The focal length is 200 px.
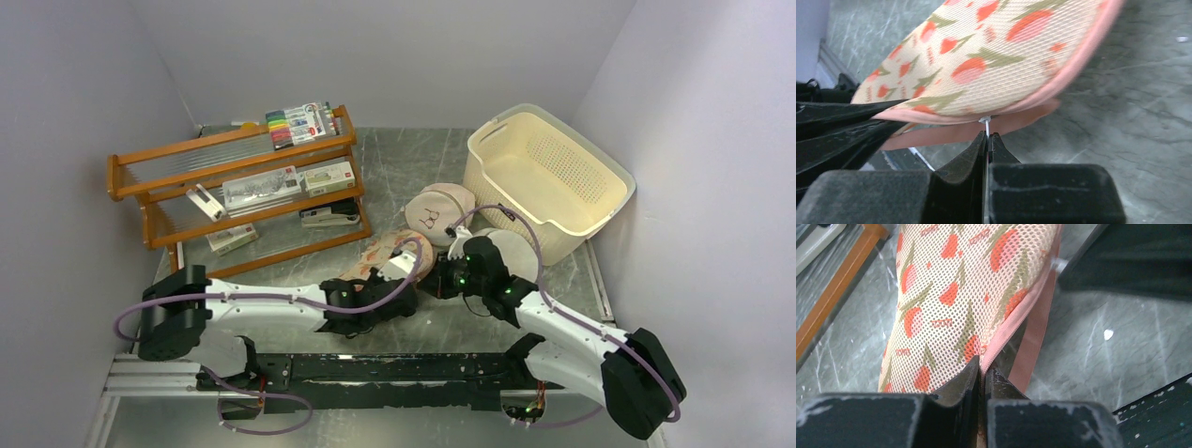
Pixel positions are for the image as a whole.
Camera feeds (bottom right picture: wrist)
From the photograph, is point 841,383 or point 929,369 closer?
point 929,369

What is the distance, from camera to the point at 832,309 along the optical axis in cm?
25.8

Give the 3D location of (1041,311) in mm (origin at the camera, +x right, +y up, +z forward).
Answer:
(49, 26, 202)

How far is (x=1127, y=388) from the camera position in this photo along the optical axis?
0.677 ft

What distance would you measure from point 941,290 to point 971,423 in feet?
0.406

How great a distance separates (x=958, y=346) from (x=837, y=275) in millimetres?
191

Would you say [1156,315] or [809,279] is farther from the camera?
[809,279]

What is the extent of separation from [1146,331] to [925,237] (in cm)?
23.5

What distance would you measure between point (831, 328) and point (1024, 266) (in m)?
0.270

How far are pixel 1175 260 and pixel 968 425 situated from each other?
0.118 metres

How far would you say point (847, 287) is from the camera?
254 millimetres

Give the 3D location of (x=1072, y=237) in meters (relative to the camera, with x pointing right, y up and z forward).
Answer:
(0.084, 0.105, 0.211)

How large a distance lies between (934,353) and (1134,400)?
0.671ft

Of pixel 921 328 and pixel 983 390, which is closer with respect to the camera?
pixel 983 390

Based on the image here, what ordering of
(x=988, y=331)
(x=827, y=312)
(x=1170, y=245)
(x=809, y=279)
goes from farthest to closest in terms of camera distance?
(x=809, y=279), (x=827, y=312), (x=988, y=331), (x=1170, y=245)

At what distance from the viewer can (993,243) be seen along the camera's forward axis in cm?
14.5

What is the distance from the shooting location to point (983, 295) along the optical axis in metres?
0.148

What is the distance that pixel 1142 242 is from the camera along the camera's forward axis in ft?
0.323

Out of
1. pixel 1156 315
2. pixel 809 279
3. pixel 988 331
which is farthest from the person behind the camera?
pixel 809 279

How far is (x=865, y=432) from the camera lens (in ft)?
0.101

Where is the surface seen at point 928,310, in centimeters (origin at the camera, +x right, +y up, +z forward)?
(-5.6, 2.3, 17.4)

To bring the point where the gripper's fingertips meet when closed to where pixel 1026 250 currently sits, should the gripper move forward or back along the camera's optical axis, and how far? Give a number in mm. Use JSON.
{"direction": "back", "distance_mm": 21}

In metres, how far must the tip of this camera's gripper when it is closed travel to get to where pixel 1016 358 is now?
0.064

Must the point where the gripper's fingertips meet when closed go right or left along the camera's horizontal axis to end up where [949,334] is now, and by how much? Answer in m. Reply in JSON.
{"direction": "left", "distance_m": 0.029}

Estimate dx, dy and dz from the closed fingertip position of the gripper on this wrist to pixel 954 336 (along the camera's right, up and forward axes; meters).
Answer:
(-0.025, 0.018, 0.012)

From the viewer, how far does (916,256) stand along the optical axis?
0.619ft

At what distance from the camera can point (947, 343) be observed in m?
0.163
